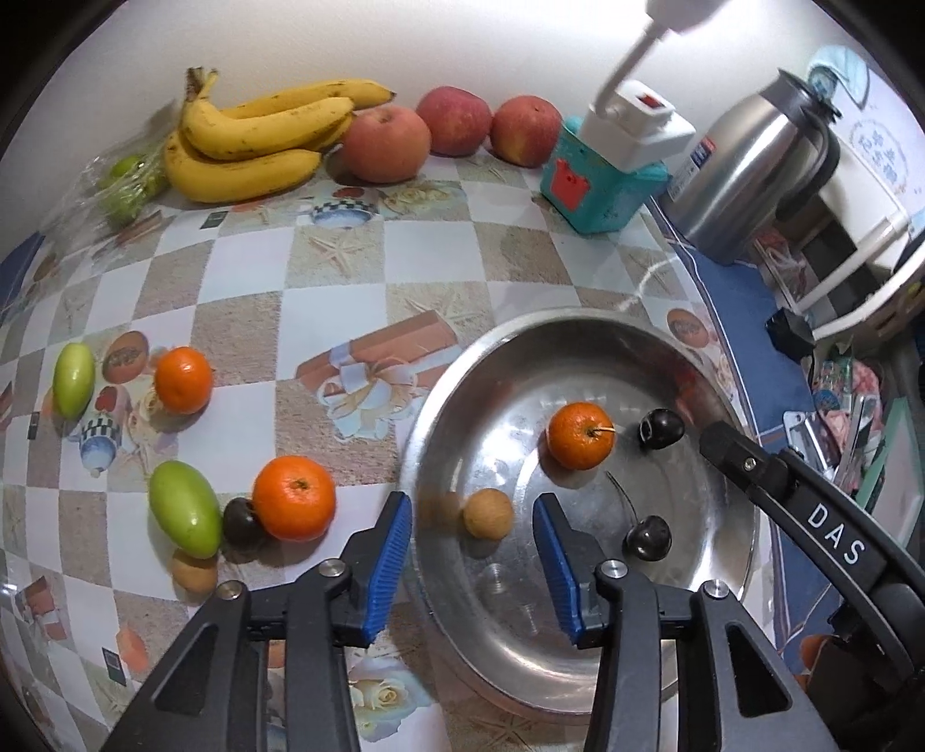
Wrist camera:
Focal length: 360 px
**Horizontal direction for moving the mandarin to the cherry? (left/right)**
Left.

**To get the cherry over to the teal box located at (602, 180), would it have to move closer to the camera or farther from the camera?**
Farther.

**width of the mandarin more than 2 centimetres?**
Yes.

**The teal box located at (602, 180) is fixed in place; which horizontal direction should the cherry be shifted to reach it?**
Right.

